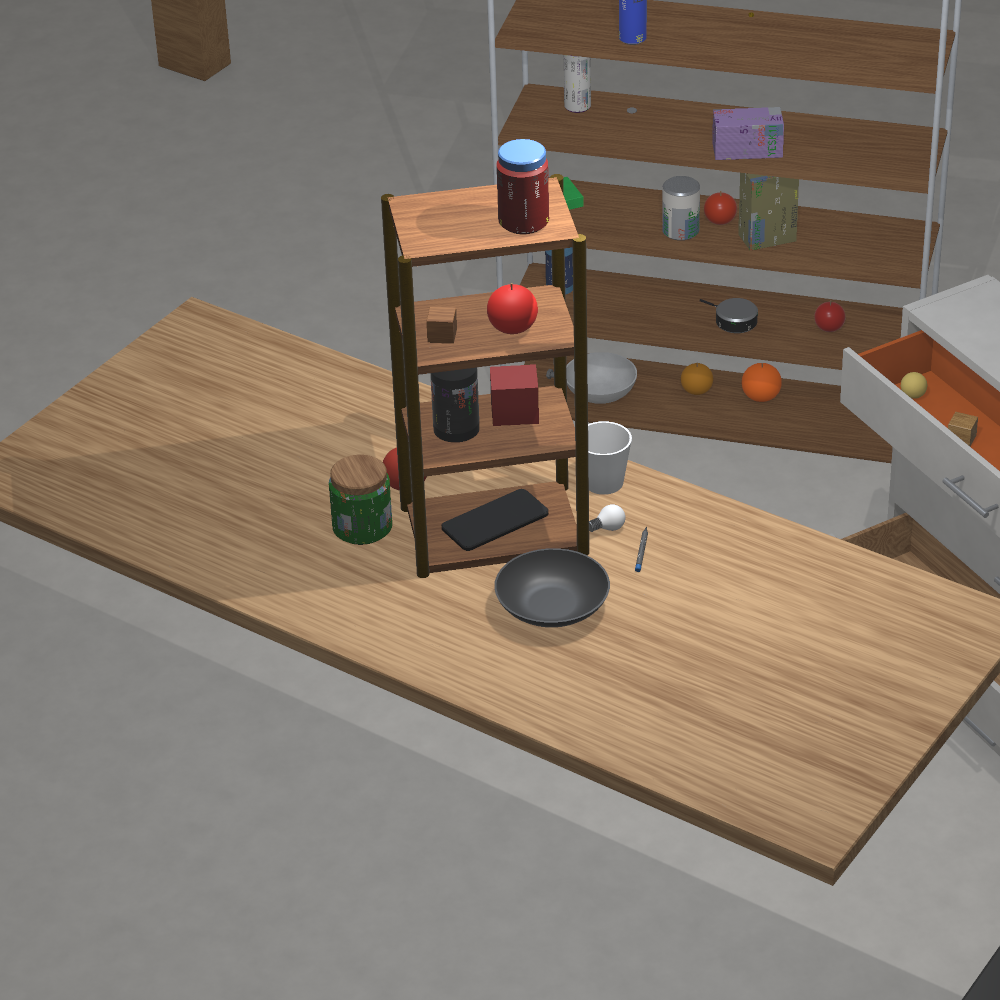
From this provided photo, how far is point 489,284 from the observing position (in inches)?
245.83

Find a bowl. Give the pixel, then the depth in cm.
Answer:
(552, 587), 395.7 cm

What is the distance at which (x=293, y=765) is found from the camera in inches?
198.10

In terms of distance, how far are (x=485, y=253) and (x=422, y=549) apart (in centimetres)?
48.9

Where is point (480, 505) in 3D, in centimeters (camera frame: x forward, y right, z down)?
(409.4, -2.9, 0.8)

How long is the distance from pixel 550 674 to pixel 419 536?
289 mm

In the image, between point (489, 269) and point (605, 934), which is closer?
point (605, 934)

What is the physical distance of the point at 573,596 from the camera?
12.927 ft

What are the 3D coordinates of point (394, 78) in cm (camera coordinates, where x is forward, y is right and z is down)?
(698.8, -26.4, -105.6)

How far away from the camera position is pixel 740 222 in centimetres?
554.3

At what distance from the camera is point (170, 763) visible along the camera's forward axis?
504.5cm

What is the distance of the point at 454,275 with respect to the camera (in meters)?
6.277

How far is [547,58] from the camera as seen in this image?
704.6 centimetres

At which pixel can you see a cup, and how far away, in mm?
(607, 456), 4070 mm

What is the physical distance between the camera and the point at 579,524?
3.981 meters

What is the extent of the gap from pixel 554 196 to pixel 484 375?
2.200 metres

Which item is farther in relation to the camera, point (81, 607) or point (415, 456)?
point (81, 607)

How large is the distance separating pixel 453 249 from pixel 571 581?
0.552 metres

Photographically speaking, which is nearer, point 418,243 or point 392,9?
point 418,243
